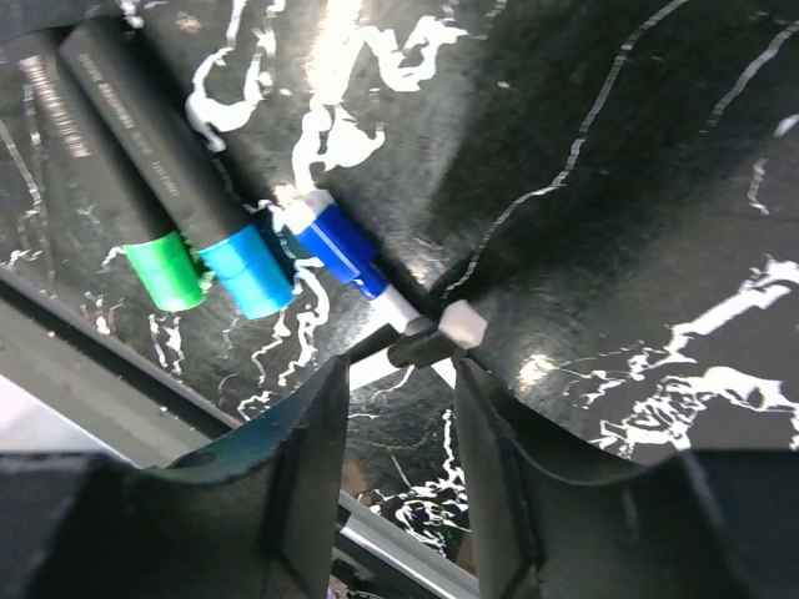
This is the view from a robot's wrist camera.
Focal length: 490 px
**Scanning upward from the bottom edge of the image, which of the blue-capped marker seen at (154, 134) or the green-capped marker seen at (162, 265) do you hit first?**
The green-capped marker

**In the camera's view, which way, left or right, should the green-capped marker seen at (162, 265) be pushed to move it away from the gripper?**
Left

